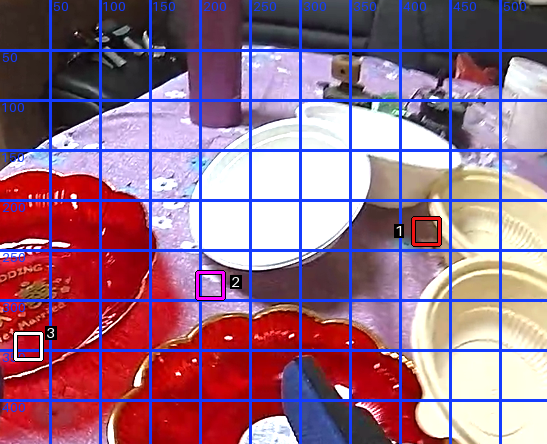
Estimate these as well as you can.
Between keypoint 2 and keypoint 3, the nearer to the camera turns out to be keypoint 3.
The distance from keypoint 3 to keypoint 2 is 5 inches.
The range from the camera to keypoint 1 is 15 inches.
